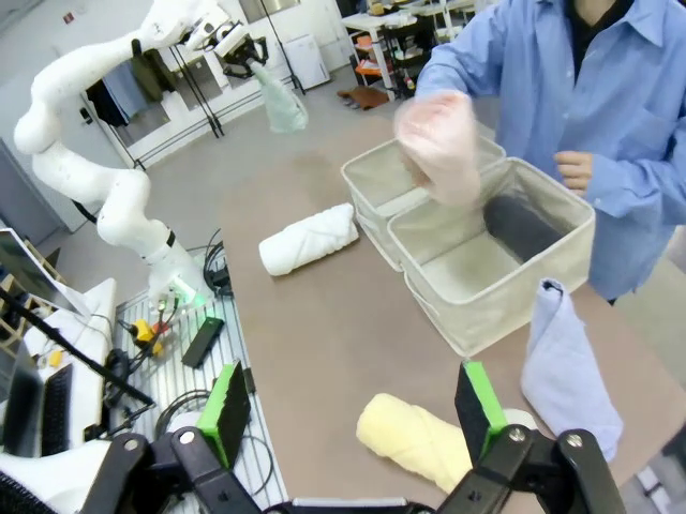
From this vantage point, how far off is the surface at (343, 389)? About 24.2 inches.
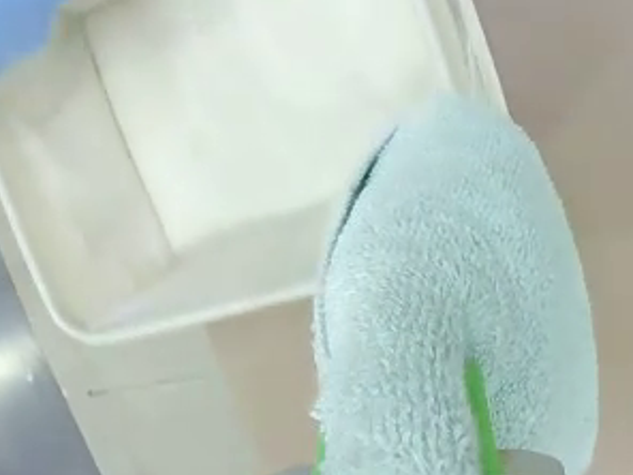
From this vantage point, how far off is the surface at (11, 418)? About 78.4 inches.
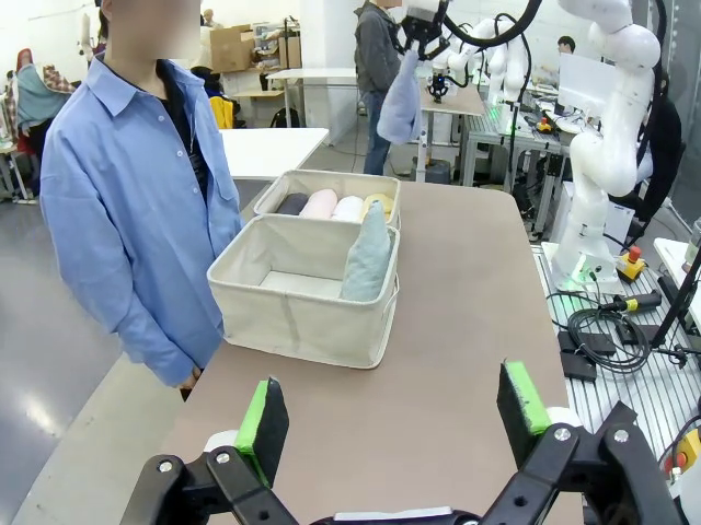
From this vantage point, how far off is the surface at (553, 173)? About 91.1 inches.
